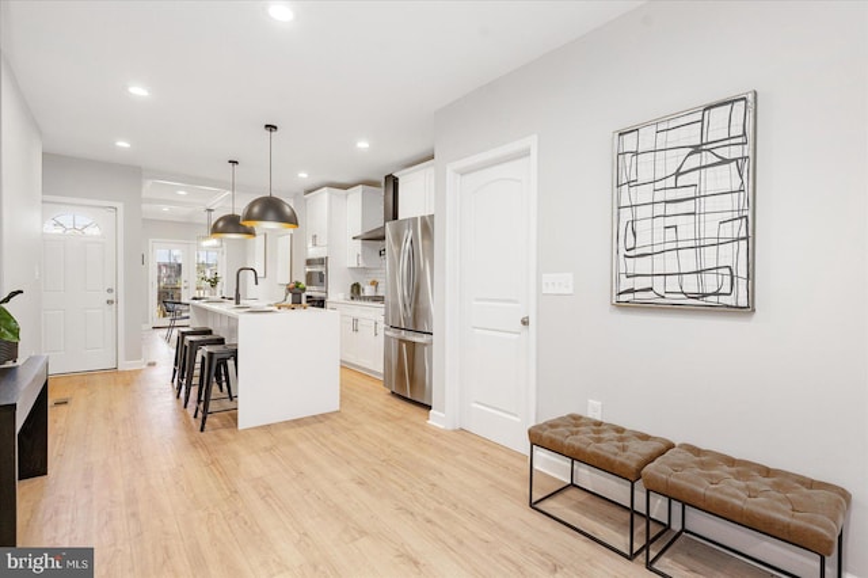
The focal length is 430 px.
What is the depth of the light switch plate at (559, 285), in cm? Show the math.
Endpoints: (541, 284), (573, 284)
Actual span ~ 19.5 cm
Apparent span = 573 - 541 = 32 px
Distance = focal length * actual span / apparent span = 430 * 19.5 / 32 = 262.0 cm
